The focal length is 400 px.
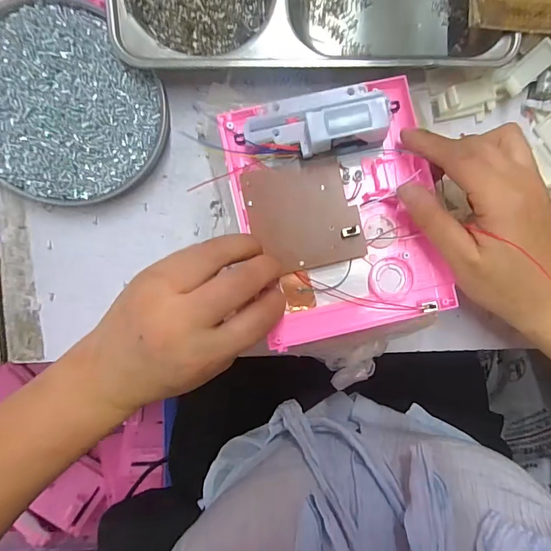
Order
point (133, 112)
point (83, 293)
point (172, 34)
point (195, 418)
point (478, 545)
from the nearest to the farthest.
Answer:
point (478, 545)
point (172, 34)
point (133, 112)
point (83, 293)
point (195, 418)

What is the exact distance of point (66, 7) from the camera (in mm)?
306

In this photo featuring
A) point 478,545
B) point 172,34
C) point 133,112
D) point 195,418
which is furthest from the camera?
point 195,418

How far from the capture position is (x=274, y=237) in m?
0.28

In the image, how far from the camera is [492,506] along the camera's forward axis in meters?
0.22

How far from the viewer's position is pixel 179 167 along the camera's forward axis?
332 millimetres

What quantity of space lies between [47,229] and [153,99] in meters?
0.13

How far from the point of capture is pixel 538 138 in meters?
0.31

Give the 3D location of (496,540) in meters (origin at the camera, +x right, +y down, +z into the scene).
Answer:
(0.120, 0.143, 0.196)

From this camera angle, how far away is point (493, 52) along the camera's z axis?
10.95 inches

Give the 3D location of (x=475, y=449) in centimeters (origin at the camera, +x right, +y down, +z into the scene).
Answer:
(14.2, 12.2, 25.9)

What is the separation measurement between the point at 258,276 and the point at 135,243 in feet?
0.49

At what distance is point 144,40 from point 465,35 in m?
0.24

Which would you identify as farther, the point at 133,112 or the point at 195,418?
the point at 195,418

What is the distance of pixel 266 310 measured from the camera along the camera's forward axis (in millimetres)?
245

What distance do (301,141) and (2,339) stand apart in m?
0.28

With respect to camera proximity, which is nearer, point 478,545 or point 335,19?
point 478,545

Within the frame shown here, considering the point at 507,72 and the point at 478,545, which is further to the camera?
the point at 507,72

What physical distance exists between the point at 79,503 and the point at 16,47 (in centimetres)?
80.8

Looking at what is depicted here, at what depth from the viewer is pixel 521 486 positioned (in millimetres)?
231

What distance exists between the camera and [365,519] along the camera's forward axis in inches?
8.92

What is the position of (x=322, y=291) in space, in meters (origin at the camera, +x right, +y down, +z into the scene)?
(0.037, 0.012, 0.280)

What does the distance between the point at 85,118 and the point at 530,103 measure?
344 millimetres
